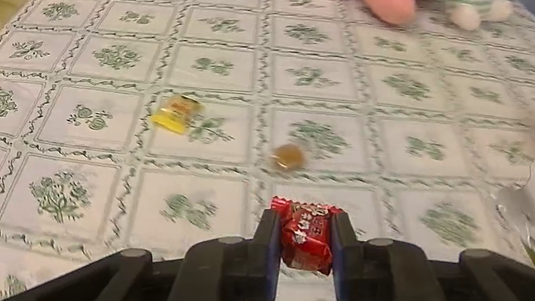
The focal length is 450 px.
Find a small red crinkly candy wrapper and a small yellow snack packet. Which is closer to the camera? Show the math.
Small red crinkly candy wrapper: pixel (305, 222), depth ≈ 14.5 cm
Small yellow snack packet: pixel (178, 109), depth ≈ 38.0 cm
Compare the depths: 14.5 < 38.0
Closer to the camera: small red crinkly candy wrapper
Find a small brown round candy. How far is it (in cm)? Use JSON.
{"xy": [288, 157], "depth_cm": 36.0}
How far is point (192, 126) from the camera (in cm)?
38.3
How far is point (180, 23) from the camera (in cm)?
50.3
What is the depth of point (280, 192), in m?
0.346
